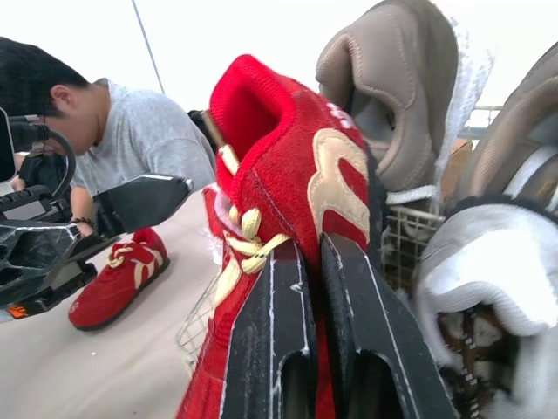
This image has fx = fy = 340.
would the red shoe at (x=136, y=262) be more than 10 cm across
Answer: no
Estimate how far from the lens the red shoe at (x=136, y=262) is. [cm] A rough figure will do.
Answer: 45 cm
